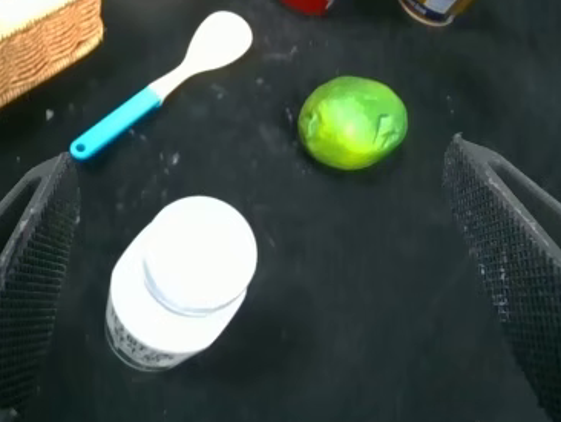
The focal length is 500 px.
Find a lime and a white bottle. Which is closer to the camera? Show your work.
Lime: at (354, 112), depth ≈ 33.2 cm
White bottle: at (187, 264), depth ≈ 16.6 cm
Compare the depths: 16.6 < 33.2
Closer to the camera: white bottle
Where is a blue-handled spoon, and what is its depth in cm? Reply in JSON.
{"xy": [221, 42], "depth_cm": 39.4}
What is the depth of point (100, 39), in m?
0.37
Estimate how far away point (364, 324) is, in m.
0.33
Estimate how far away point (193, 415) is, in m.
0.28
